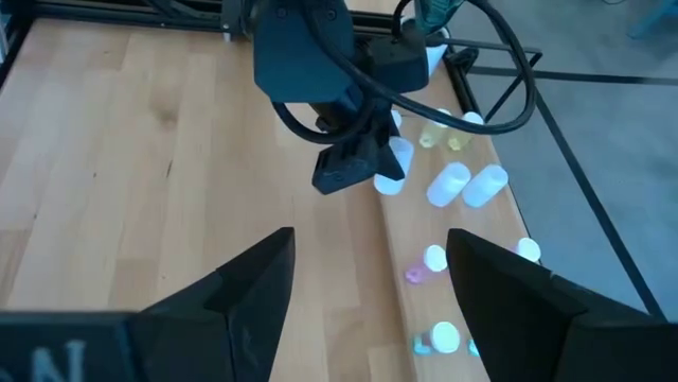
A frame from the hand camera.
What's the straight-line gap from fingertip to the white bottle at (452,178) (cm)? 32.9 cm
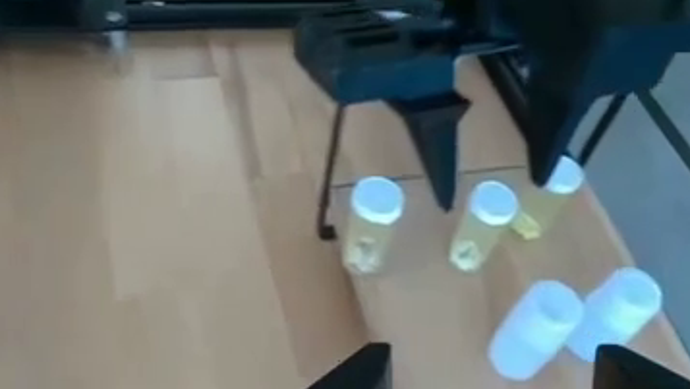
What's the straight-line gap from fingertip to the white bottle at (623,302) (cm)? 24.7 cm
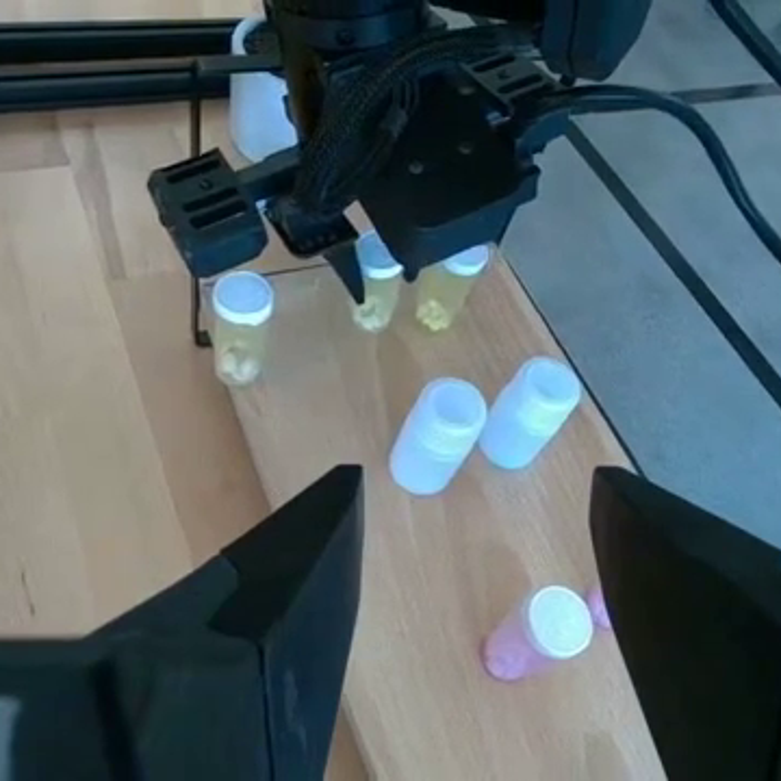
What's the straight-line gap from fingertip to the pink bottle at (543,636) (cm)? 17.9 cm
